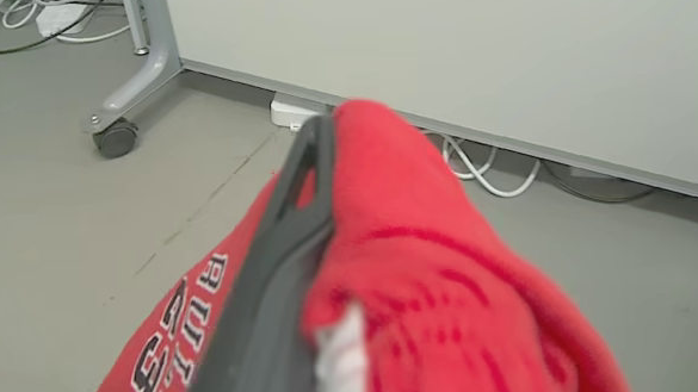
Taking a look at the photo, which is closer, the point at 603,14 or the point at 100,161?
the point at 603,14

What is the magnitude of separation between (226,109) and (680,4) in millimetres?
684

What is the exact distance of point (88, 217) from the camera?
80.9 centimetres

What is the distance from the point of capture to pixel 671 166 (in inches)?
28.08

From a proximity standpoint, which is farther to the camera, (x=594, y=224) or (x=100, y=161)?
(x=100, y=161)

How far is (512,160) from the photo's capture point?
867 mm

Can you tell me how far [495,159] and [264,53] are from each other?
1.257 ft

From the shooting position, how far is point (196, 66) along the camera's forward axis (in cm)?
95.3

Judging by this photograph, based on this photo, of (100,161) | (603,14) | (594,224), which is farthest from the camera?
(100,161)

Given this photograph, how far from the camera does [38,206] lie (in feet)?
2.706

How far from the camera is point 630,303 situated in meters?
0.694

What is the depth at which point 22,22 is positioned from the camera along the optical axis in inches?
47.97

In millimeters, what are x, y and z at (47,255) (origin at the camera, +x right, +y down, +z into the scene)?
(-389, 76, 762)

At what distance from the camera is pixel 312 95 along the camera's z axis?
885mm

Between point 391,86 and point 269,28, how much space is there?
202 mm

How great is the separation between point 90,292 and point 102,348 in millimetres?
84

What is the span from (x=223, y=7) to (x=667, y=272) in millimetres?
693

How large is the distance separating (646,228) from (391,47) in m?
0.408

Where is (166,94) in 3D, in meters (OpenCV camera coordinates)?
(-0.322, -0.176, 1.007)

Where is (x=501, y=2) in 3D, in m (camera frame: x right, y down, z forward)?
(0.178, -0.224, 0.657)

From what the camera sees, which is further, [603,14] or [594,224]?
[594,224]

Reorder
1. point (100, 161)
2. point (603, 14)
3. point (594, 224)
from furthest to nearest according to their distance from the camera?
point (100, 161) → point (594, 224) → point (603, 14)

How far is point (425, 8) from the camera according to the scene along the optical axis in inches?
27.72
